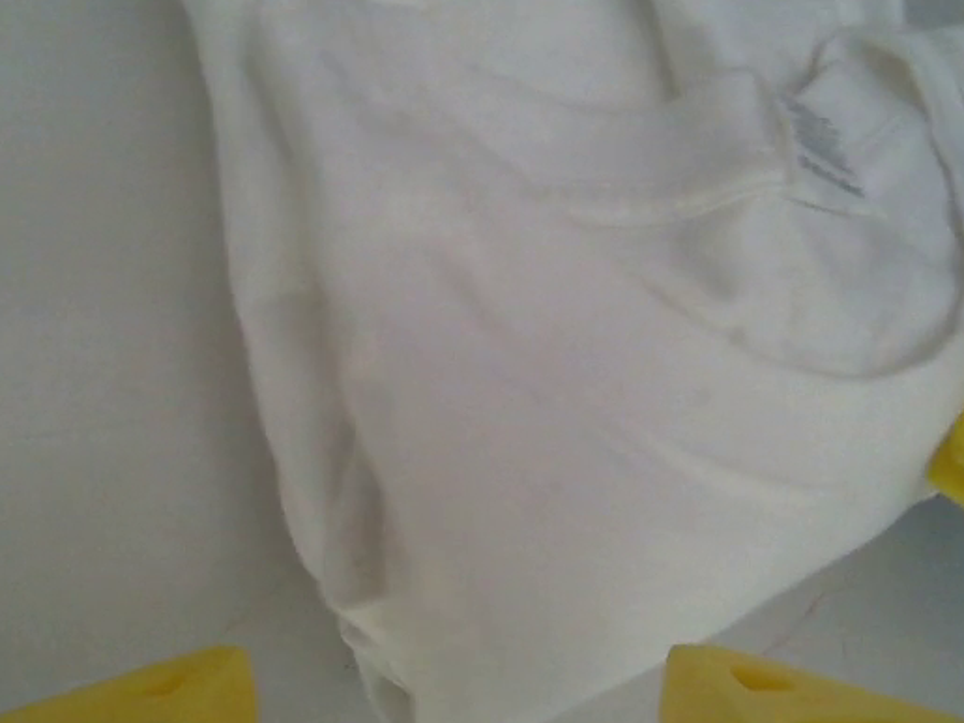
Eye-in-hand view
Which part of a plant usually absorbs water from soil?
The roots usually absorb water from the soil.

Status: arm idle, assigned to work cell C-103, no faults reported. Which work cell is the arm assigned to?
Work cell C-103

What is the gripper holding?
The gripper does not appear to be holding anything, as its two fingers are apart.

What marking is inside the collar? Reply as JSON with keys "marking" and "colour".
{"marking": "blurry print", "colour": "grey"}

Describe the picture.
A crumpled white t-shirt lies on a pale surface, with yellow gripper fingers at the bottom edge of the view.

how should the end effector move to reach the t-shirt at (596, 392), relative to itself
2 cm to the right; 2 cm up; 5 cm forward.

